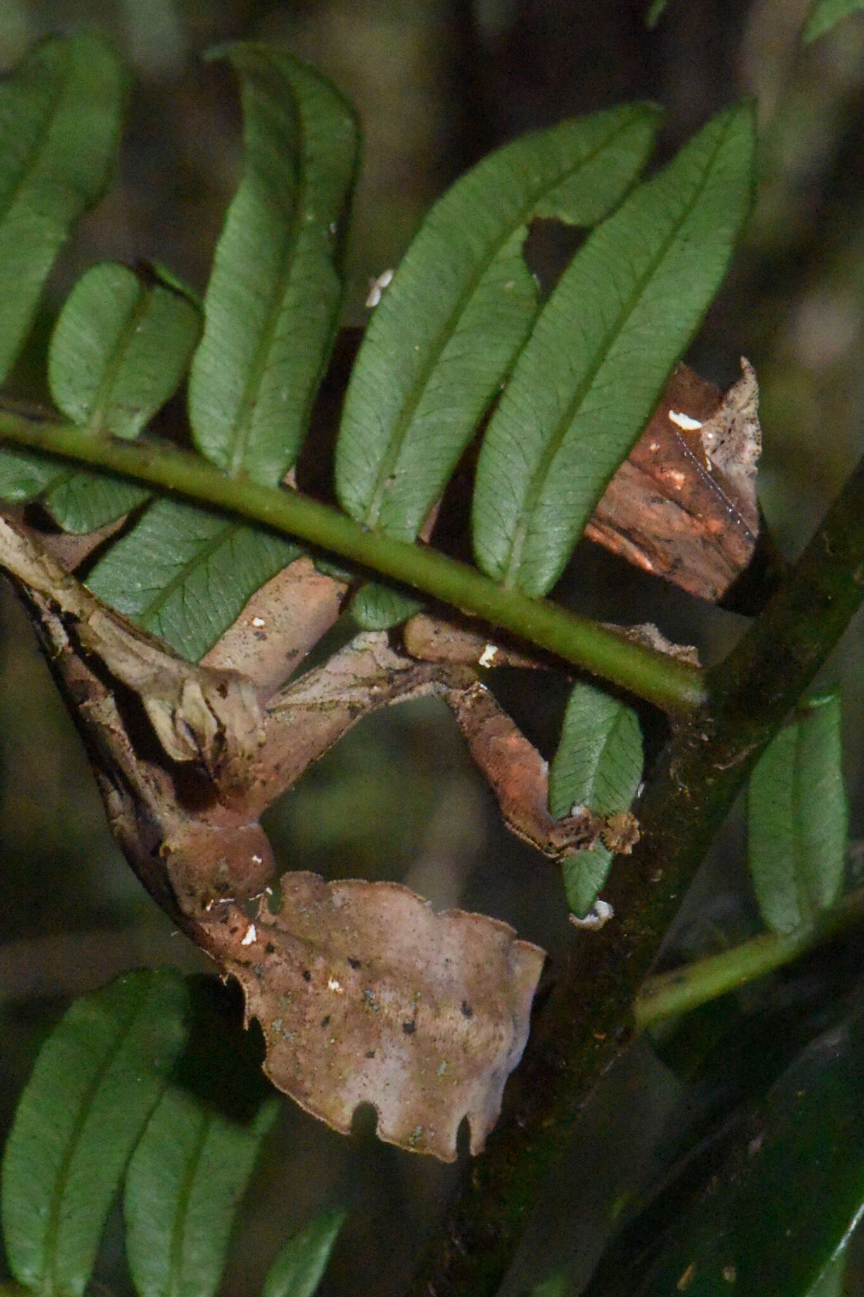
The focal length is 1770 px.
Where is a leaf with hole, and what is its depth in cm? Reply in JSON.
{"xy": [469, 314], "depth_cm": 14.1}
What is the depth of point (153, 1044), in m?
0.17
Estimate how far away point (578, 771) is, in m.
0.16
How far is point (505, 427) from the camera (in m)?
0.14
